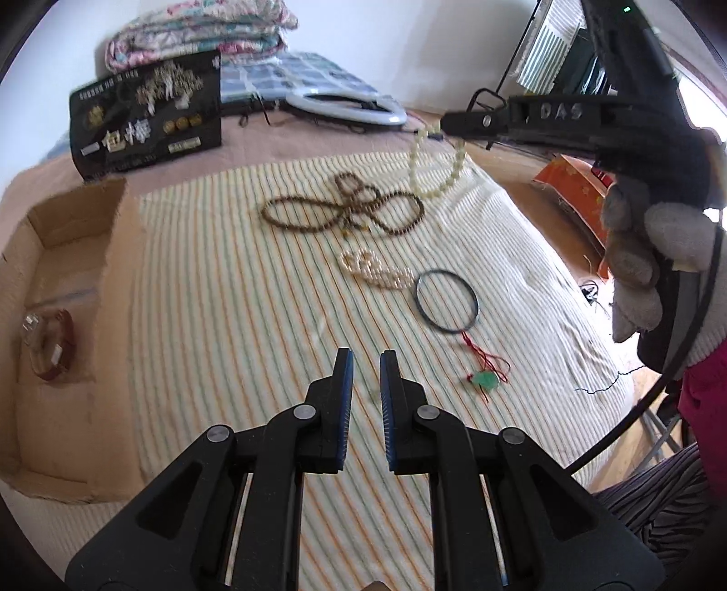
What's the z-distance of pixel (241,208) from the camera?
260 mm
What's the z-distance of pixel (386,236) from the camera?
287 mm
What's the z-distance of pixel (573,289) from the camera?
348 mm
